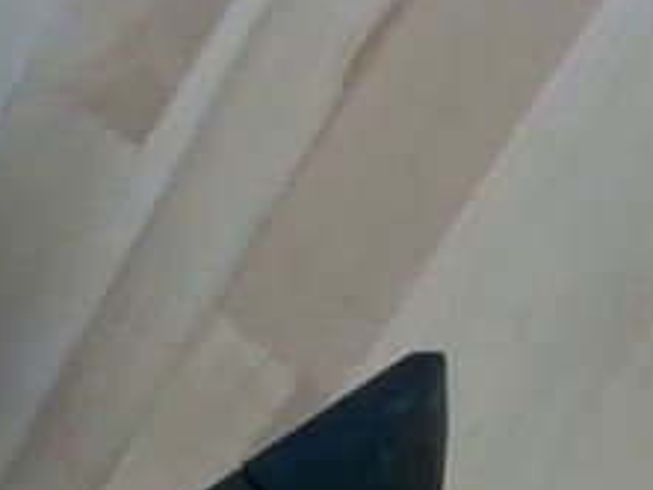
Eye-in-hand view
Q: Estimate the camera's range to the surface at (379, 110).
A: 27.9cm
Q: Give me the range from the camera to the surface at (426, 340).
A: 27.5cm
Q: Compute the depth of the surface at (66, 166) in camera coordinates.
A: 32.0cm
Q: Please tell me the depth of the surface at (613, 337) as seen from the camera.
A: 25.4cm
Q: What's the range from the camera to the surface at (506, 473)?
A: 26.6cm
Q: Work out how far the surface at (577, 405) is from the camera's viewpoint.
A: 25.8cm
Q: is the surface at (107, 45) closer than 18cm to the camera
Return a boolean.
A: false
